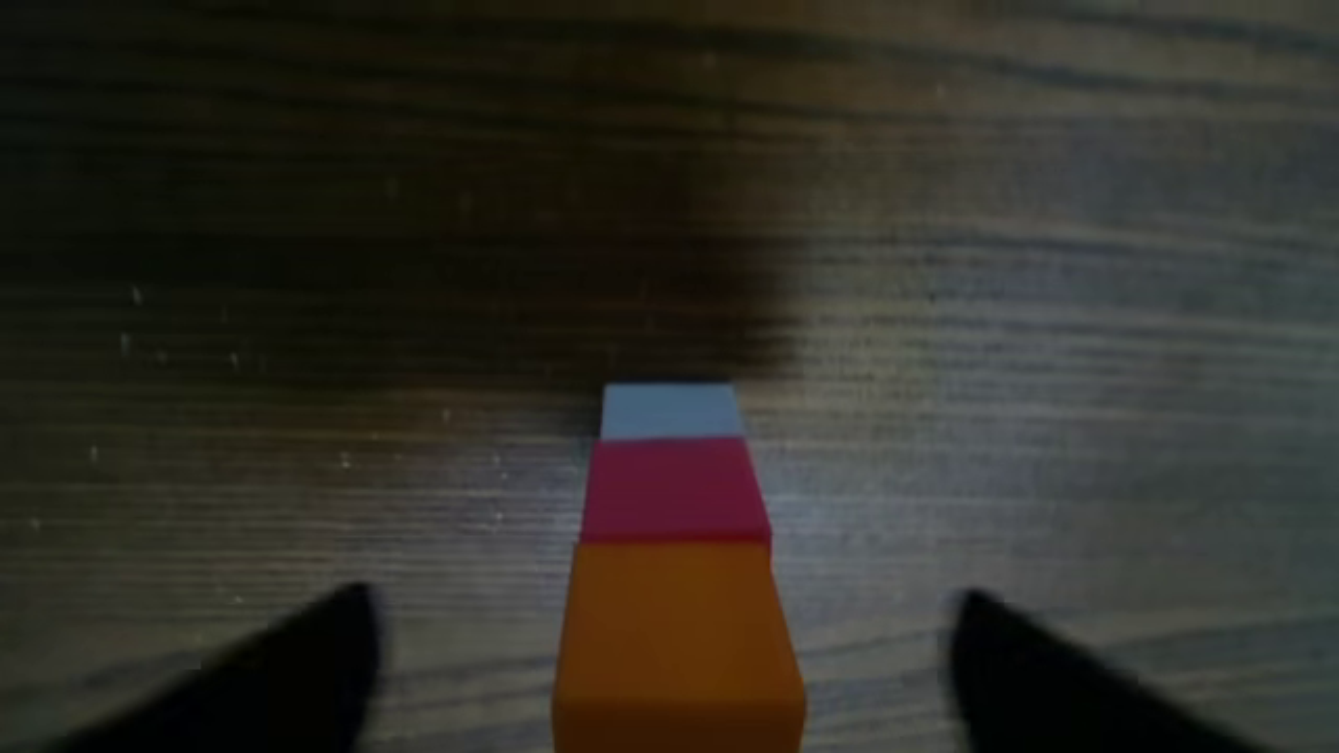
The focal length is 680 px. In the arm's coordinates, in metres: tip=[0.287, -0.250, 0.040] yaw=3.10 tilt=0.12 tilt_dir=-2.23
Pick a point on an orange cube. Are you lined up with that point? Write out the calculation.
Orange cube: at (678, 641)
Where the gripper would land: (647, 459)
Offset right in the picture ≈ 0.000 m
Offset up in the picture ≈ 0.014 m, ignoring height (the point only appears below the landing spot because of the viewpoint)
Picture right, in the arm's axes = (cos(yaw), sin(yaw)) = (cos(3.10), sin(3.10)) = (-0.999, 0.042)
Picture up, in the arm's axes = (-sin(yaw), cos(yaw)) = (-0.042, -0.999)
Move = offset right × picture right + offset up × picture up = 0.000 × (-0.999, 0.042) + 0.014 × (-0.042, -0.999) = (-0.001, -0.014) m
New position = tip + move = (0.287, -0.250) + (-0.001, -0.014) = (0.286, -0.264) m
Length of the move = √((-0.001)² + (-0.014)²) = 0.014 m
Lined up (within 0.02 m)? 0.014 < 0.02, so yes
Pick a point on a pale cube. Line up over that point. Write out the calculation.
Pale cube: at (670, 411)
Where the gripper would land: (647, 459)
Offset right in the picture ≈ 0.003 m
Offset up in the picture ≈ 0.017 m
Picture right, in the arm's axes = (cos(yaw), sin(yaw)) = (cos(3.10), sin(3.10)) = (-0.999, 0.042)
Picture up, in the arm's axes = (-sin(yaw), cos(yaw)) = (-0.042, -0.999)
Move = offset right × picture right + offset up × picture up = 0.003 × (-0.999, 0.042) + 0.017 × (-0.042, -0.999) = (-0.004, -0.017) m
New position = tip + move = (0.287, -0.250) + (-0.004, -0.017) = (0.283, -0.267) m
Length of the move = √((-0.004)² + (-0.017)²) = 0.017 m
Lined up before the move (within 0.02 m)? 0.017 < 0.02, so yes
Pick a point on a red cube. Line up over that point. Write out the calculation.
Red cube: at (674, 496)
Where the gripper would land: (647, 459)
Offset right in the picture ≈ 0.002 m
Offset up in the picture ≈ 0.016 m, ignoring height (the point only appears below the landing spot because of the viewpoint)
Picture right, in the arm's axes = (cos(yaw), sin(yaw)) = (cos(3.10), sin(3.10)) = (-0.999, 0.042)
Picture up, in the arm's axes = (-sin(yaw), cos(yaw)) = (-0.042, -0.999)
Move = offset right × picture right + offset up × picture up = 0.002 × (-0.999, 0.042) + 0.016 × (-0.042, -0.999) = (-0.003, -0.016) m
New position = tip + move = (0.287, -0.250) + (-0.003, -0.016) = (0.284, -0.266) m
Length of the move = √((-0.003)² + (-0.016)²) = 0.016 m
Lined up before the move (within 0.02 m)? 0.016 < 0.02, so yes
